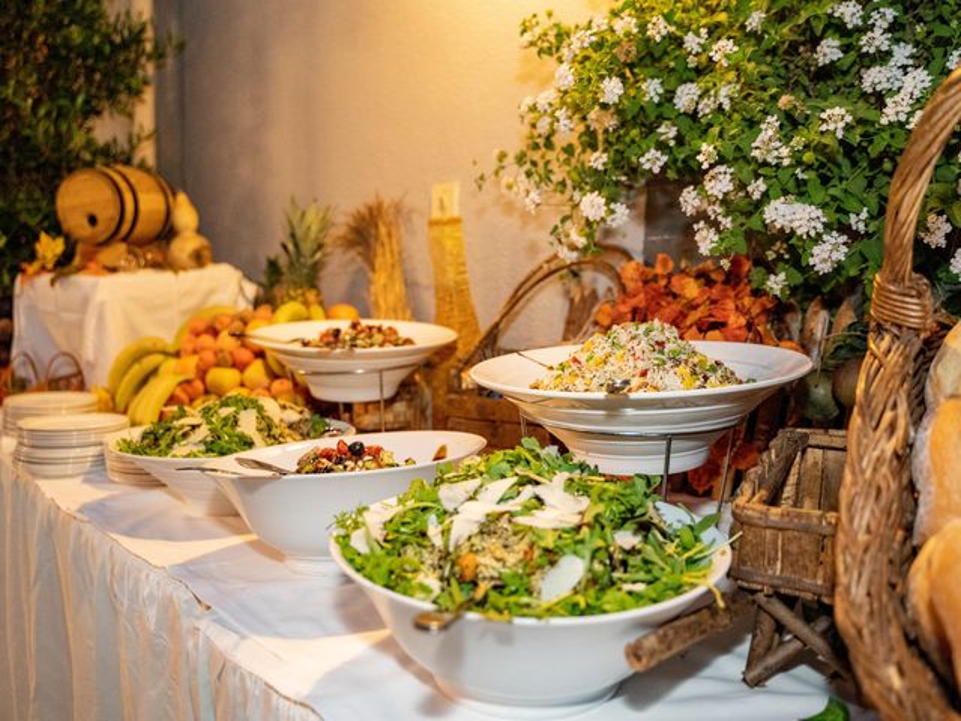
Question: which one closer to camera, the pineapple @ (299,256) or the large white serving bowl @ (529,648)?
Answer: large white serving bowl

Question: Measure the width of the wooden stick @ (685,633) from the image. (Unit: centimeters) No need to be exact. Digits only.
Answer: 3

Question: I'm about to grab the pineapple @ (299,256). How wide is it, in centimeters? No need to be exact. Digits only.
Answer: 11

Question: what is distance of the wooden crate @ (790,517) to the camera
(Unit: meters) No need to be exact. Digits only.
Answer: 1.63

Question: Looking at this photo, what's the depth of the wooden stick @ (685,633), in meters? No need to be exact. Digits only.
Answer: 1.55

